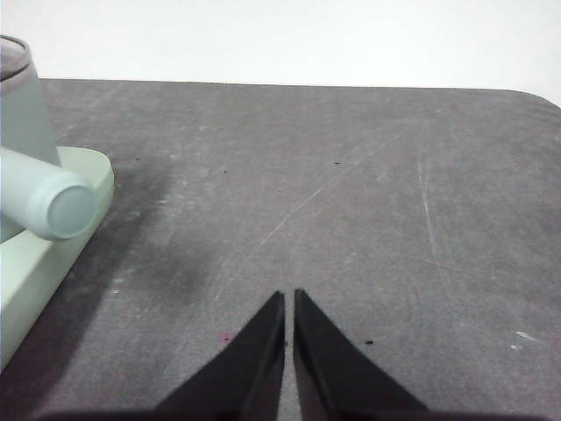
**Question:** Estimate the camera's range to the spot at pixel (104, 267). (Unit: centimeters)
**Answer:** roughly 29.6 centimeters

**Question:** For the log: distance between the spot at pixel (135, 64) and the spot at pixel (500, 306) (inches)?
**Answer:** roughly 25.2 inches

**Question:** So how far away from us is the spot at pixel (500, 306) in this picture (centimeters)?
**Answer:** roughly 27.6 centimeters

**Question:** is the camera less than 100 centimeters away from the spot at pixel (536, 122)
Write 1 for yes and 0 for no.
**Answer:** 1

